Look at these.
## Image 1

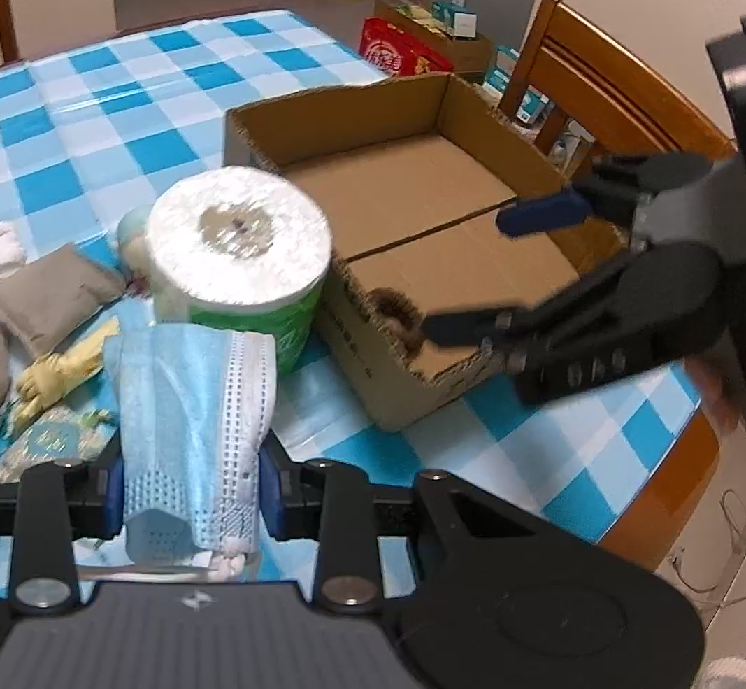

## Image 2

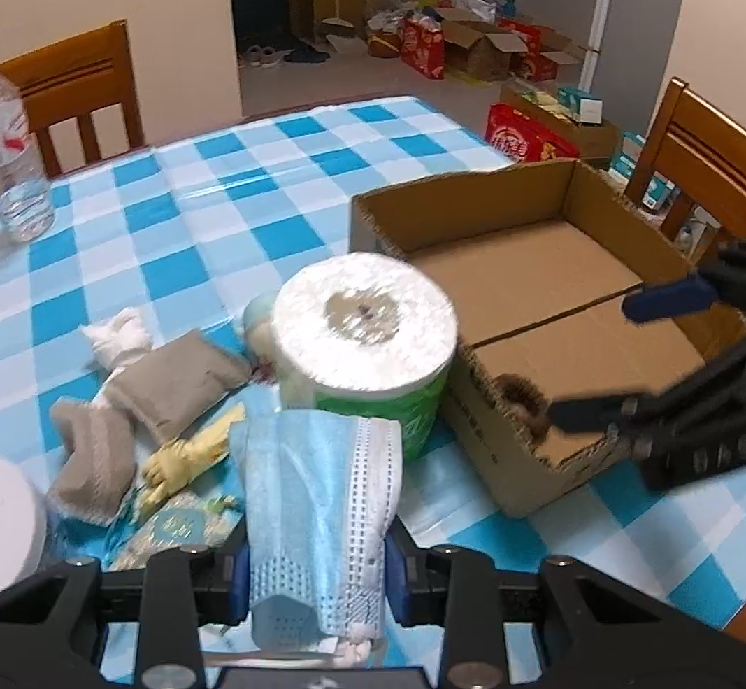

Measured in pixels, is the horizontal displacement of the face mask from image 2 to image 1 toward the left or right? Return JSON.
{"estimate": "left"}
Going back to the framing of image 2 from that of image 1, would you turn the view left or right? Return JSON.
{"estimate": "left"}
